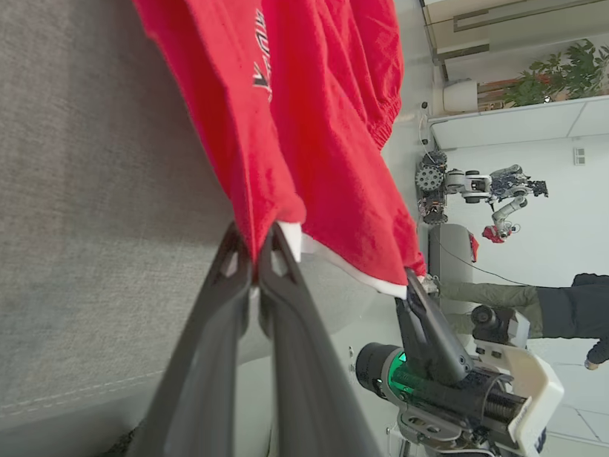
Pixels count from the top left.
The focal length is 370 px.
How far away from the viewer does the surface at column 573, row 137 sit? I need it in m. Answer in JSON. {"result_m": 2.89}
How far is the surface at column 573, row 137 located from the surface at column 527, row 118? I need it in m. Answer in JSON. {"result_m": 0.40}
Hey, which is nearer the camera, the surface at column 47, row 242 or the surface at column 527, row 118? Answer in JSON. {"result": "surface at column 47, row 242"}
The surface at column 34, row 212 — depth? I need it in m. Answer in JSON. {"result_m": 0.10}
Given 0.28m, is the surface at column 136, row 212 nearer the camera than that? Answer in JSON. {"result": true}
